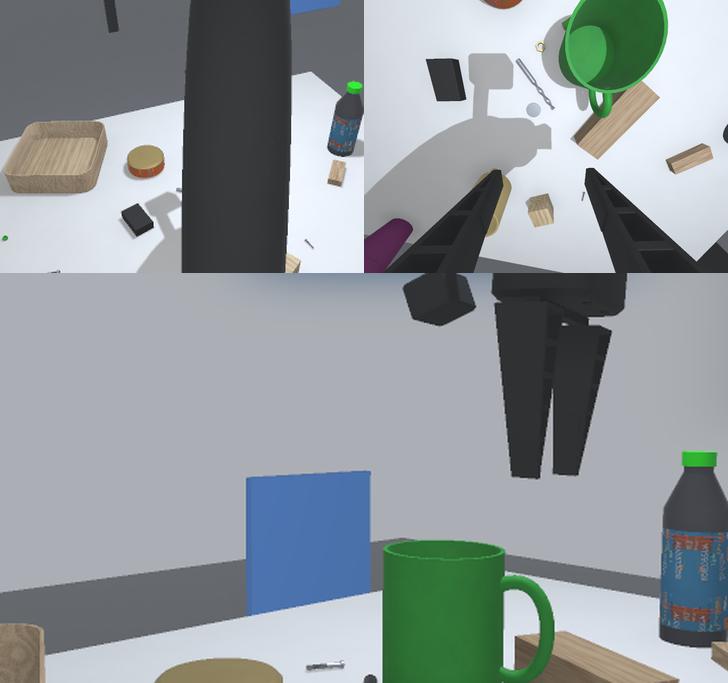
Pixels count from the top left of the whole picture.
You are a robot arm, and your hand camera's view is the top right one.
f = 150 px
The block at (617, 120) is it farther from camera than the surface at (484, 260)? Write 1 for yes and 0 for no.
0

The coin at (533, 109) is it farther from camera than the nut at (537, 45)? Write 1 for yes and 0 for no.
1

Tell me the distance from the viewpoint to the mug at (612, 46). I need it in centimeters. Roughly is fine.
23cm or so.

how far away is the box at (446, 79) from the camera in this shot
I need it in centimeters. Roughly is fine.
Looks like 24cm.

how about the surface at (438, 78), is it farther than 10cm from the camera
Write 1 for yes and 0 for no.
1

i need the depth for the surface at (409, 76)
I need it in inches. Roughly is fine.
Maybe 10in.

